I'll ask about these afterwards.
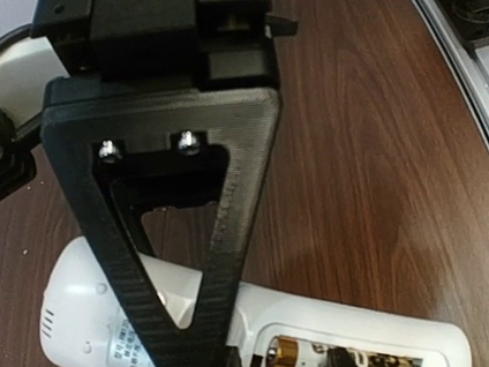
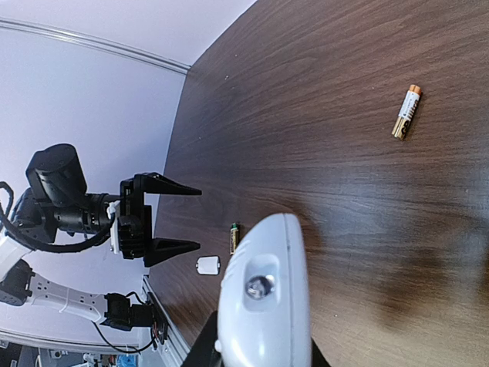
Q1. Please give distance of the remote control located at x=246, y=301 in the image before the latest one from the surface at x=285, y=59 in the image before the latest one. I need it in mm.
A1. Estimated: 338 mm.

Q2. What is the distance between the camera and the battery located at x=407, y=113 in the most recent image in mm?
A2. Maybe 161 mm.

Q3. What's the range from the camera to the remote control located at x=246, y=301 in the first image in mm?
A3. Approximately 106 mm.

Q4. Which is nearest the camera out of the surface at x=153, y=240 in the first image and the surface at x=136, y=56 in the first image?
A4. The surface at x=136, y=56 in the first image, it seems.

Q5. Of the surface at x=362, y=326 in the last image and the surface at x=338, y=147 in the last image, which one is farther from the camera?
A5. That's the surface at x=338, y=147 in the last image.

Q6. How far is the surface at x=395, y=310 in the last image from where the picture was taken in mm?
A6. Around 148 mm.

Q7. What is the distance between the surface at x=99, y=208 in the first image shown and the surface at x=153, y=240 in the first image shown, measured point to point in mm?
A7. Around 278 mm, point to point.

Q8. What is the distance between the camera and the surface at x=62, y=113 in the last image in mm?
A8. The camera is 658 mm from the surface at x=62, y=113 in the last image.

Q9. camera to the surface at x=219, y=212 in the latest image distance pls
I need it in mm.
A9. It's 402 mm away.

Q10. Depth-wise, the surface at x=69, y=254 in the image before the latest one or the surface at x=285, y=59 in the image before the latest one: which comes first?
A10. The surface at x=69, y=254 in the image before the latest one is nearer.

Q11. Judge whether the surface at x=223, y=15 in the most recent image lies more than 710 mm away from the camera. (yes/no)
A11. no

